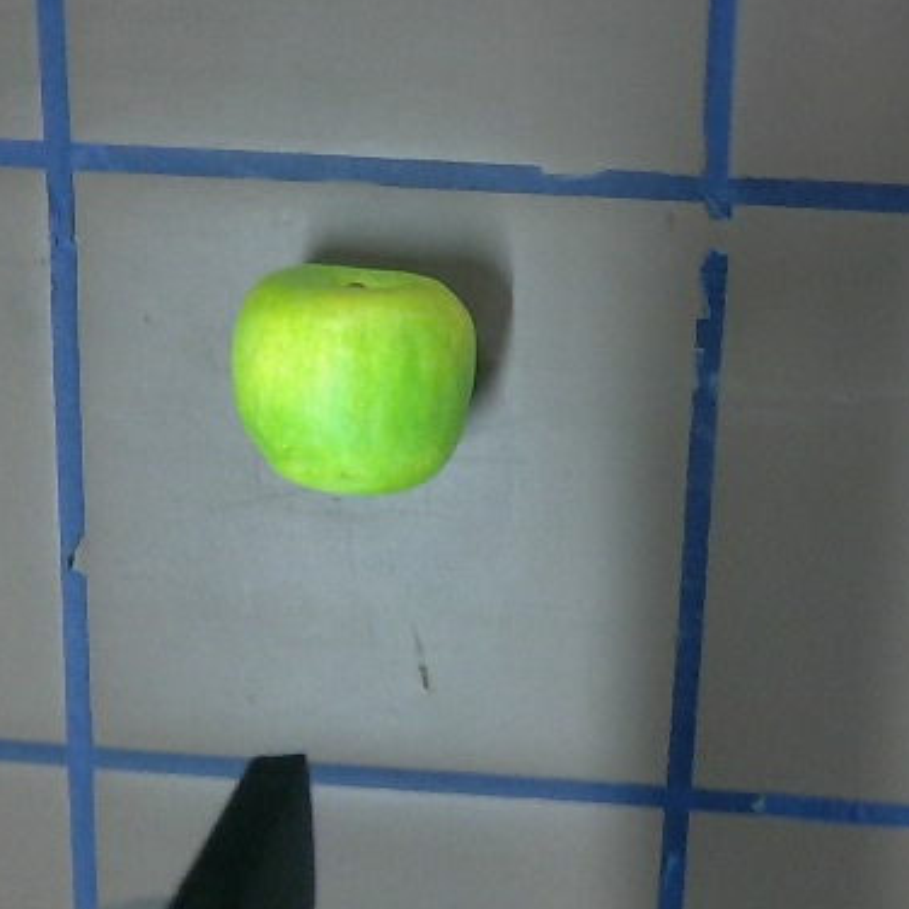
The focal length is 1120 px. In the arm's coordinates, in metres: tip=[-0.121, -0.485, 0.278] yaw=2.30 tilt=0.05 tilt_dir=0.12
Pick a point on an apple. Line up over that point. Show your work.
Apple: pixel (351, 356)
Spot straight below the gripper: (617, 418)
Offset right in the picture ≈ -0.082 m
Offset up in the picture ≈ 0.036 m
Picture right, in the arm's axes = (cos(yaw), sin(yaw)) = (cos(2.30), sin(2.30)) = (-0.666, 0.746)
Picture up, in the arm's axes = (-sin(yaw), cos(yaw)) = (-0.746, -0.666)
Move = offset right × picture right + offset up × picture up = -0.082 × (-0.666, 0.746) + 0.036 × (-0.746, -0.666) = (0.028, -0.085) m
New position = tip + move = (-0.121, -0.485) + (0.028, -0.085) = (-0.093, -0.570) m
Length of the move = √(0.028² + (-0.085)²) = 0.089 m
Lined up before the move (within 0.02 m)? 0.089 ≥ 0.02, so no
